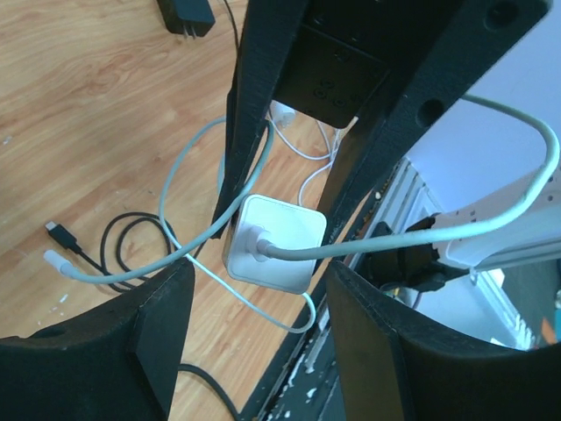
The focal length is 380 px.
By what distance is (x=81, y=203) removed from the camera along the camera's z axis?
35.4 cm

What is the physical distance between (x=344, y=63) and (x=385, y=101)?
2.7 centimetres

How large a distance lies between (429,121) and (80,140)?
0.351 metres

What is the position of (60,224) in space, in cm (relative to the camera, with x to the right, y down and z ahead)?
(-20.0, 1.3, 33.1)

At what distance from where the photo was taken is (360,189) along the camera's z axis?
14.3 centimetres

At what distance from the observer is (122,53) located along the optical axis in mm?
435

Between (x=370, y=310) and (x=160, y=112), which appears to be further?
(x=160, y=112)

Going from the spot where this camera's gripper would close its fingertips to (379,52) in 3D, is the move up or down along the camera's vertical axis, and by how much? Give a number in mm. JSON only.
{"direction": "up", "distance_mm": 80}

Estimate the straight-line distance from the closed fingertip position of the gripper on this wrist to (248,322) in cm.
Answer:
31.1

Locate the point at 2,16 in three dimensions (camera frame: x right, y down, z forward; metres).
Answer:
(-0.274, -0.191, 0.356)

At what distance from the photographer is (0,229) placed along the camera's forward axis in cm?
30.4

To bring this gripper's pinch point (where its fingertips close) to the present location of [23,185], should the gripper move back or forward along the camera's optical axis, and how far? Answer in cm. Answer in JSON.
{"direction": "forward", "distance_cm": 17.6}

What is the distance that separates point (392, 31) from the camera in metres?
0.137

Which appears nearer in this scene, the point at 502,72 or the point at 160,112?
the point at 160,112

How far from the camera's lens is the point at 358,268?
1.926ft

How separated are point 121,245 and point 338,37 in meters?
0.300

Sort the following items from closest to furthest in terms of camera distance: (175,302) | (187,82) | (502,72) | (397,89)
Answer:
(175,302) < (397,89) < (187,82) < (502,72)

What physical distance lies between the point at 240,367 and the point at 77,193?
0.822ft

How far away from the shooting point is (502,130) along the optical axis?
0.707m

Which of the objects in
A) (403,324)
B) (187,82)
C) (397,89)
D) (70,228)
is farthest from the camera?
(187,82)

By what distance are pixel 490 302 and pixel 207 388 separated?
2.382 ft

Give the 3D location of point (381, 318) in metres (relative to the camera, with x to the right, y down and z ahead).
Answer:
(0.023, 0.025, 0.087)

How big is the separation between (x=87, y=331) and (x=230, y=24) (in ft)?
1.958

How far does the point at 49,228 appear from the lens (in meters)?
0.327

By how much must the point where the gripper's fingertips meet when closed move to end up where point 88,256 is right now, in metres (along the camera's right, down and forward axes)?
(-0.166, 0.022, 0.184)

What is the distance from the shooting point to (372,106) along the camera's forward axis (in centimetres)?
15.8

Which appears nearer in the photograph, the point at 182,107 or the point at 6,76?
the point at 6,76
